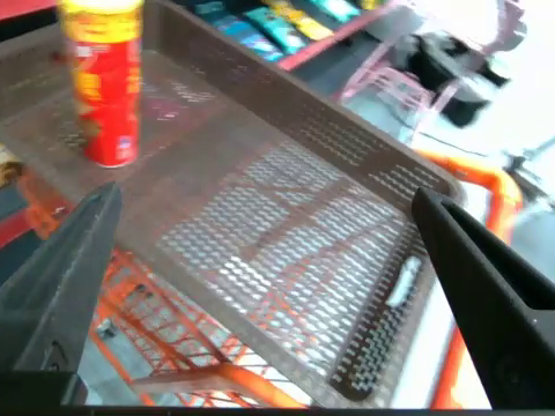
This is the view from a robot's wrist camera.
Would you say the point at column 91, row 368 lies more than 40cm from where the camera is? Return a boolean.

true

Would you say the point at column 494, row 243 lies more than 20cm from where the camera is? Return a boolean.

false

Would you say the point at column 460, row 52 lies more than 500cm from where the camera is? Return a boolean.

false

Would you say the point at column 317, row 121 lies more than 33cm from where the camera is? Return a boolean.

true

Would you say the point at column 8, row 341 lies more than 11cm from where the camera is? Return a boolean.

false

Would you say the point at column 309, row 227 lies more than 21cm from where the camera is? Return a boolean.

true

